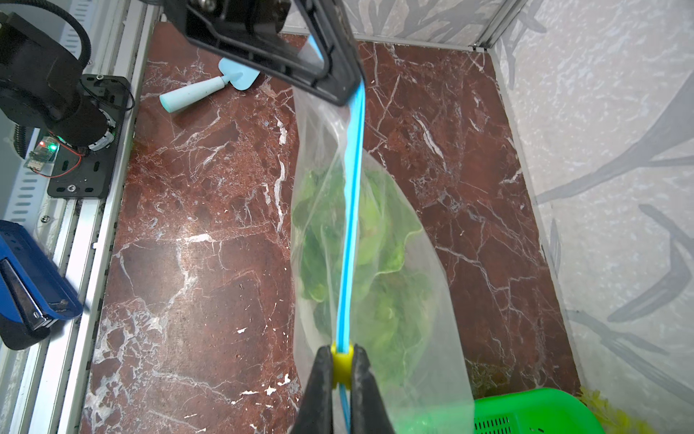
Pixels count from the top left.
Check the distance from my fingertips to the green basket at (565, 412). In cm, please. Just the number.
36.6
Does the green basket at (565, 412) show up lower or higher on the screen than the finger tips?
lower
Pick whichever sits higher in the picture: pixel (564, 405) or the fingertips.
the fingertips
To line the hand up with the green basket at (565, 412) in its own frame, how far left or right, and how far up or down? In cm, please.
right 26.6 / down 23.0
